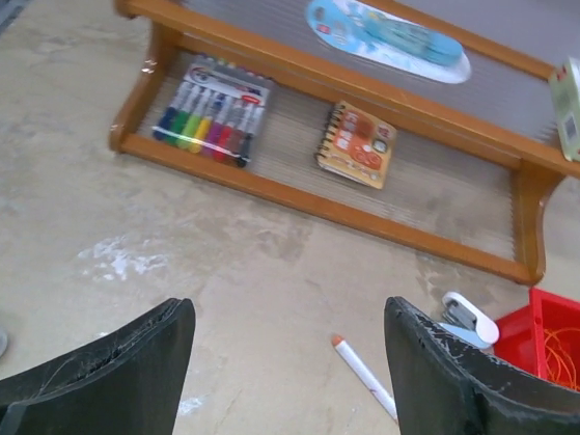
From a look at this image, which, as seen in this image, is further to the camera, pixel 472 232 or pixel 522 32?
pixel 472 232

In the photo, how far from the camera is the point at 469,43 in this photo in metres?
0.456

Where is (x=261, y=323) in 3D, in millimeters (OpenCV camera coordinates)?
(-26, 101, 424)

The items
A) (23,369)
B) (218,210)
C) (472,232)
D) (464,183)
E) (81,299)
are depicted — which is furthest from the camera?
(464,183)

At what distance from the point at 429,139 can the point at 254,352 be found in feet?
1.182

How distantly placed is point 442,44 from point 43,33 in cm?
45.0

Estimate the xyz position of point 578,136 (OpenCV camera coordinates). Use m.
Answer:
(0.261, -0.073, 0.391)

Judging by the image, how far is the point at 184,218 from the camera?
18.10 inches

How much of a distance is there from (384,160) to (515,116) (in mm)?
152

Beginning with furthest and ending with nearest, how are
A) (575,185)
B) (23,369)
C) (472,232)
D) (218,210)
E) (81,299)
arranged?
(575,185), (472,232), (218,210), (81,299), (23,369)

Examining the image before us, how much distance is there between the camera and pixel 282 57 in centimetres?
37.7

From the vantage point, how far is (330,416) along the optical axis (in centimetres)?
39.5

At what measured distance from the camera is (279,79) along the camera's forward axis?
55.4 centimetres

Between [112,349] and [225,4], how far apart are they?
0.376 metres

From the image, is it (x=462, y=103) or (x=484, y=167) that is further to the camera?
(x=484, y=167)

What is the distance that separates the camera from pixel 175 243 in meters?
0.445

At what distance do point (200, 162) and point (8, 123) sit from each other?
19.8 centimetres

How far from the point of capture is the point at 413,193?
1.784 ft

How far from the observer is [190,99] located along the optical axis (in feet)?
1.632

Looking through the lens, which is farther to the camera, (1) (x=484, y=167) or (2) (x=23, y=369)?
(1) (x=484, y=167)

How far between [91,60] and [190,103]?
5.54 inches

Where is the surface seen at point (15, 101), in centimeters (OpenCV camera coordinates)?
(-28.8, -12.1, 48.2)

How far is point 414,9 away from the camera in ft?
1.502
